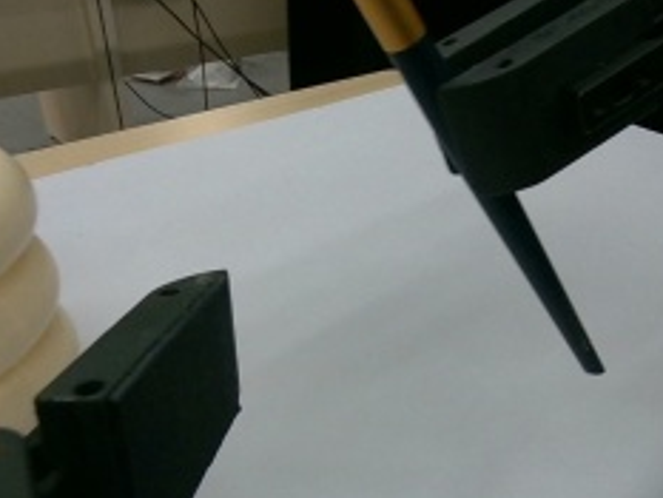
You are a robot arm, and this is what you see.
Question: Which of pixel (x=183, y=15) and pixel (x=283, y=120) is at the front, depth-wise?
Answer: Pixel (x=283, y=120) is nearer.

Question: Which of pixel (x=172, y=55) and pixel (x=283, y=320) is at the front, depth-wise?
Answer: Pixel (x=283, y=320) is nearer.

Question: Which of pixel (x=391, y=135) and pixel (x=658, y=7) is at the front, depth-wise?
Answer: Pixel (x=658, y=7) is nearer.

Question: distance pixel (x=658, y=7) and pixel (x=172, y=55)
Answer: Approximately 172.4cm.

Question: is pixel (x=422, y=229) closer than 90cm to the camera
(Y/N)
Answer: Y

